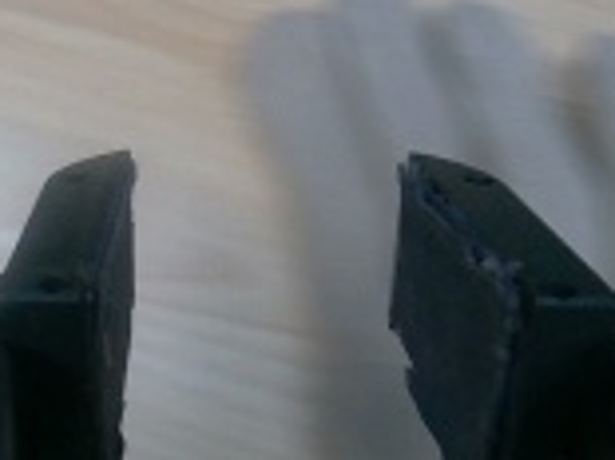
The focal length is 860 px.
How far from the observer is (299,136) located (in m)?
0.201

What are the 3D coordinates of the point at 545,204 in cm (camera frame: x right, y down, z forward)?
(4.6, -0.5, 17.9)

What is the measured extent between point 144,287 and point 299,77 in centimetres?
6.6

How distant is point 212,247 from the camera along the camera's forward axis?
185mm

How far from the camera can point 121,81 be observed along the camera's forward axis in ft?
0.675

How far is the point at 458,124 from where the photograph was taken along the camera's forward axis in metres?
0.191

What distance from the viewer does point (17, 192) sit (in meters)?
0.187

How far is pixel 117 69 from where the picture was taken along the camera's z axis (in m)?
0.207

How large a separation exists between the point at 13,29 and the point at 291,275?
97 mm

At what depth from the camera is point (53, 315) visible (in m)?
0.070

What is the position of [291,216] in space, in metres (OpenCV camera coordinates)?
(-0.004, -0.003, 0.192)

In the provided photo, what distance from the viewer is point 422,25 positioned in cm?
21.7

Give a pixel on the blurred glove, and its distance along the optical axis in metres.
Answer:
(509,89), 0.197 metres

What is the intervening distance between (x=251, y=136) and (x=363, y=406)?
0.068m

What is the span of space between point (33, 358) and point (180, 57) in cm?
15.2
